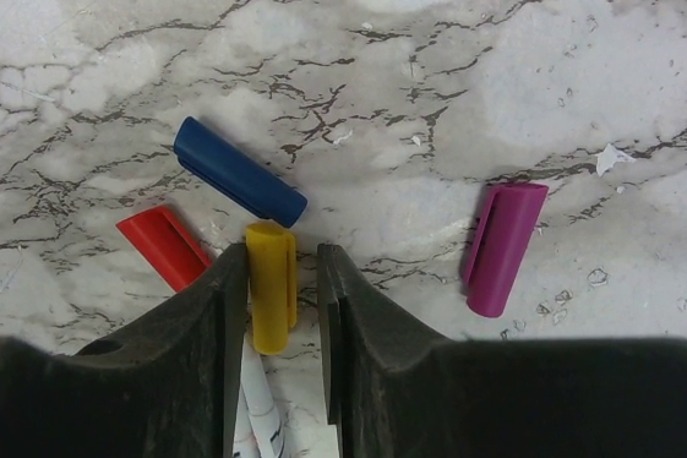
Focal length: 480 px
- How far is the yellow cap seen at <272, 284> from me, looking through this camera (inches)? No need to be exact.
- The depth is 6 inches.
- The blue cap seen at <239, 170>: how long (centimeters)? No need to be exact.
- Looks like 4 centimeters.
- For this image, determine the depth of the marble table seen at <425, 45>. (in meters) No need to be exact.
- That's 0.13 meters.
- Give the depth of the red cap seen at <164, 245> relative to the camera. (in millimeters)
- I'd say 144 millimeters.
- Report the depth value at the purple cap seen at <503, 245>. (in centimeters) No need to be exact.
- 14 centimeters, roughly.
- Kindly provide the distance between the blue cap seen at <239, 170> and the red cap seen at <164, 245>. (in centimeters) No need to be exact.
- I'd say 3 centimeters.
